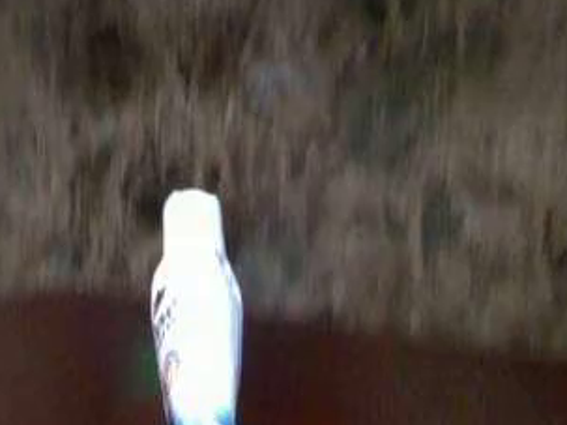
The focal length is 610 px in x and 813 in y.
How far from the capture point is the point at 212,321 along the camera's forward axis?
8.60 inches

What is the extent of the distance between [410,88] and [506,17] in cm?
5.0

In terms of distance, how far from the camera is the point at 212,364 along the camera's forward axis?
8.08 inches

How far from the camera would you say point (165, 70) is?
35.8 centimetres

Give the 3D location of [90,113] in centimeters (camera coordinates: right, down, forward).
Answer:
(-11.9, -4.6, 36.5)

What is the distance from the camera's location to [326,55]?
34.6 cm

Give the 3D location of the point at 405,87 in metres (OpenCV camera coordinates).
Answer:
(0.063, -0.050, 0.349)

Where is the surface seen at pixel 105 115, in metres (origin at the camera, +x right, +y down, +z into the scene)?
(-0.110, -0.045, 0.368)

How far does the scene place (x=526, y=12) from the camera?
0.327m

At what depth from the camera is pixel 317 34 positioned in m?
0.343

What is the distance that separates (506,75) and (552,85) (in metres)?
0.022

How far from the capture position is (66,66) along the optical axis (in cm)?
35.0

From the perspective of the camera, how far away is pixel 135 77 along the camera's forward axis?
14.15 inches

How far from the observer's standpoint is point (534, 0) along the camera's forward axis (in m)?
0.325
